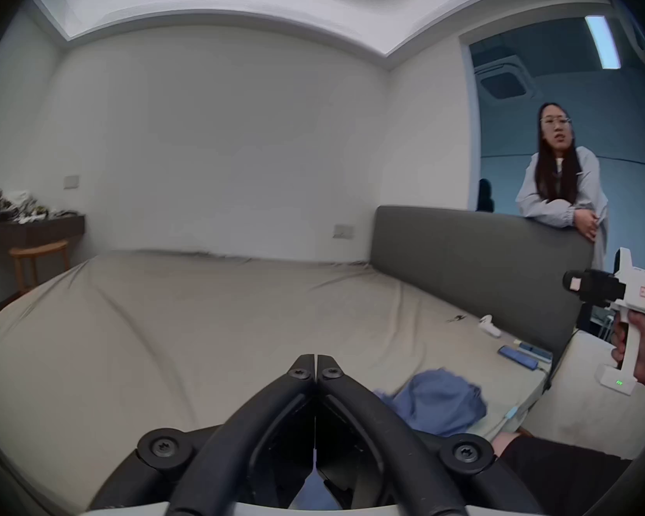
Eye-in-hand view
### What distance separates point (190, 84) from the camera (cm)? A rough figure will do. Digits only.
104

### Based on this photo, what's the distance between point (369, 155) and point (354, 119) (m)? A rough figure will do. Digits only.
0.32

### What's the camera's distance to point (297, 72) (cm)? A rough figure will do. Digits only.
129

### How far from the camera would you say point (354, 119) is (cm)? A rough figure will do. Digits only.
153

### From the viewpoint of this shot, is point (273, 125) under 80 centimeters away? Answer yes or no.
No

